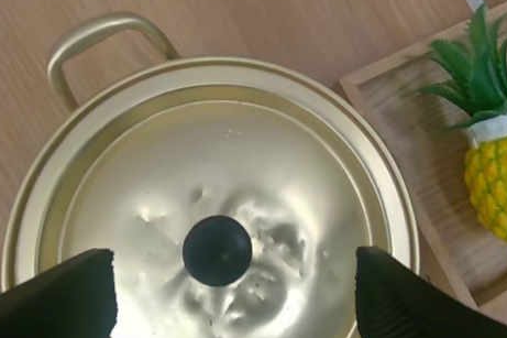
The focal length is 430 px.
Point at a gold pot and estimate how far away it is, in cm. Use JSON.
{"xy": [196, 139], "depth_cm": 19.0}
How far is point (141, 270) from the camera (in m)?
0.17
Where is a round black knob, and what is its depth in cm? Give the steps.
Location: (218, 252)
Edge pixels: (217, 216), (217, 285)
Apparent size = 285 − 216 = 69 px
Actual size ≈ 2.8 cm
Depth = focal length × actual size ÷ apparent size = 430 × 2.8 ÷ 69 = 17.4 cm
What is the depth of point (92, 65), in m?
0.26
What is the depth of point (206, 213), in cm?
18.1
